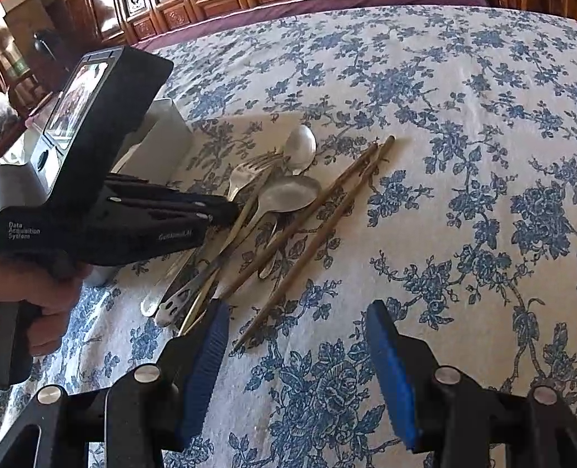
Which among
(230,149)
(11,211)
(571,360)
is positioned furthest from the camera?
(230,149)

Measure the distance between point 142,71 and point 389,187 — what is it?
0.613 ft

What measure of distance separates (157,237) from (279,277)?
0.094m

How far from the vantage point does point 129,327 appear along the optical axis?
9.43 inches

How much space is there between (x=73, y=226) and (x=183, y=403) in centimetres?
10.1

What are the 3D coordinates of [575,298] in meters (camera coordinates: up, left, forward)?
(-0.041, -0.175, 0.152)

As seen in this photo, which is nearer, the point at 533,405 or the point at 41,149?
the point at 533,405

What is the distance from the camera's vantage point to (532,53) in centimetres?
30.8

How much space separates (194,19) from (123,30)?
19.01 inches

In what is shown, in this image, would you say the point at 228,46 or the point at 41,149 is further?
the point at 228,46

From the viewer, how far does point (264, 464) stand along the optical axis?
15.7 cm

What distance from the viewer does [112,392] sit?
0.224 feet

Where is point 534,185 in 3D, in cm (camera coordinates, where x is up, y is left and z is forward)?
(3.6, -18.5, 20.7)

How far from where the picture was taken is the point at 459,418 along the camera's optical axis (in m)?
0.061

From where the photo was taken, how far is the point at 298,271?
0.226 metres

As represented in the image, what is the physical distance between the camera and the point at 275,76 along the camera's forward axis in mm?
410

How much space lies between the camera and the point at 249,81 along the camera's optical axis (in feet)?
1.396

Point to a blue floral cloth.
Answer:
(492, 184)
